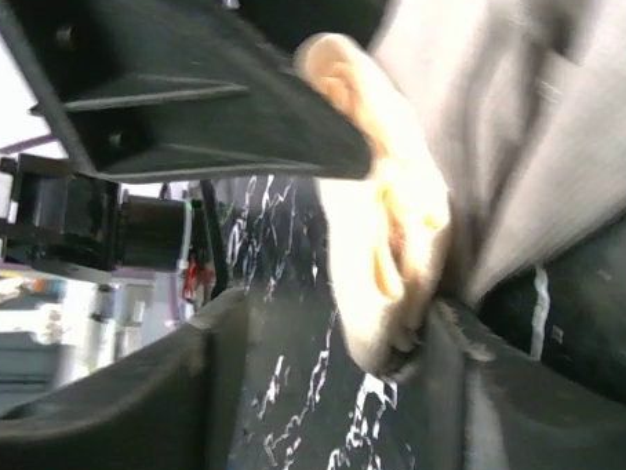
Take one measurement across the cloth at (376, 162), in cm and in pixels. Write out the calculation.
Actual size: about 8.1 cm
Endpoints: (357, 45), (408, 358)
Apparent size = sqrt((408 - 357)^2 + (358 - 45)^2) = 317 px
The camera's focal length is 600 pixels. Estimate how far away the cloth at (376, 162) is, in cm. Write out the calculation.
Distance from the camera = focal length * actual size / apparent size = 600 * 8.1 / 317 = 15.3 cm
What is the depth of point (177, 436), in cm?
8.7
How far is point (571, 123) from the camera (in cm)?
11.0
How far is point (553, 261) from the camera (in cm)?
12.8
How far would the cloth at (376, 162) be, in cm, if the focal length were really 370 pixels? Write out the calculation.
Distance from the camera = focal length * actual size / apparent size = 370 * 8.1 / 317 = 9.5 cm
